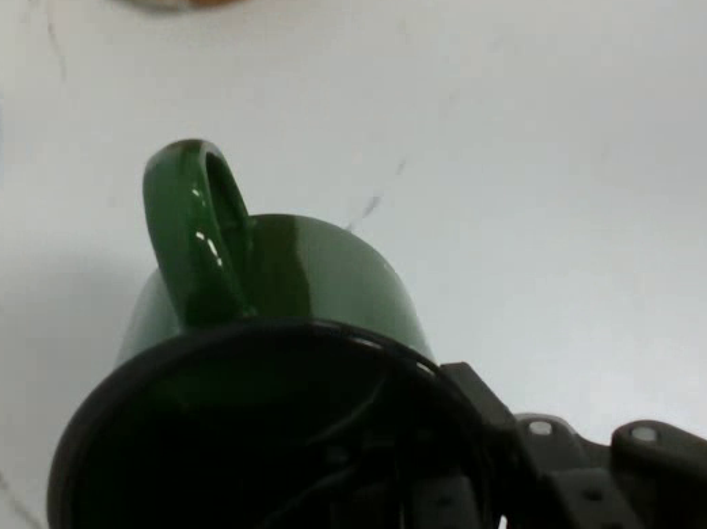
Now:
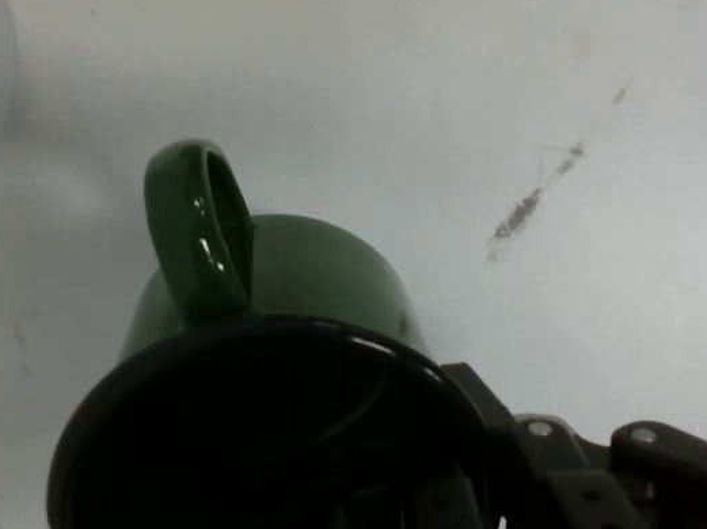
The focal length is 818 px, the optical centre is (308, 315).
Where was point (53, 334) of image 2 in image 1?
[11, 323]
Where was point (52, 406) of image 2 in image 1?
[7, 375]
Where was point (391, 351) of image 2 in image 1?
moved
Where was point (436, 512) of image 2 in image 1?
on the gripper
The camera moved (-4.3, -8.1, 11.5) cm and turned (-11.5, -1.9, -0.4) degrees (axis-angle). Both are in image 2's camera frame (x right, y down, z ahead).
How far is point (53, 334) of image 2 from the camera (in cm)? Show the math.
In image 1: (11, 323)
Lens distortion: small
With the camera's turn undone = (11, 323) rotated by (11.5, 1.9, 0.4) degrees = (37, 156)
Parallax in y = 156 - 334 = -178 px
Pixels from centre = 156 - 315 = -159 px
Depth = (focal length * move down - pixels from centre * move ahead) / parallax = (818 * (-8.1) - (-159) * 11.5) / (-178) = (-6625.8 - (-1828.5)) / (-178) = -4797.3 / (-178) = 27.0 cm
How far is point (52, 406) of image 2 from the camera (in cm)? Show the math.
In image 1: (7, 375)
Lens distortion: small
With the camera's turn undone = (7, 375) rotated by (11.5, 1.9, 0.4) degrees = (36, 208)
Parallax in y = 208 - 406 = -198 px
Pixels from centre = 208 - 315 = -107 px
Depth = (focal length * move down - pixels from centre * move ahead) / parallax = (818 * (-8.1) - (-107) * 11.5) / (-198) = (-6625.8 - (-1230.5)) / (-198) = -5395.3 / (-198) = 27.2 cm
